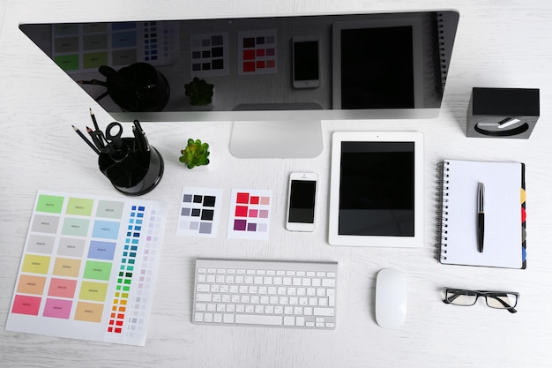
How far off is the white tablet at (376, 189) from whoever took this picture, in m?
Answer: Approximately 1.48 m
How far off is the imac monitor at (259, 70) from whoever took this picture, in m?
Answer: Approximately 1.33 m
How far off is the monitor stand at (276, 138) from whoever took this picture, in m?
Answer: Approximately 1.54 m
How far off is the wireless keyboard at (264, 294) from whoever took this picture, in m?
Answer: Approximately 1.46 m
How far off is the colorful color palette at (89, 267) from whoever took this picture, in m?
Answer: Approximately 1.51 m
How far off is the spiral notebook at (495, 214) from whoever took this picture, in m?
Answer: Approximately 1.44 m
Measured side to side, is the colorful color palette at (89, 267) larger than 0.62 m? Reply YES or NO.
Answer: NO
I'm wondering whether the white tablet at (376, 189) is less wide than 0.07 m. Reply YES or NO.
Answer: NO
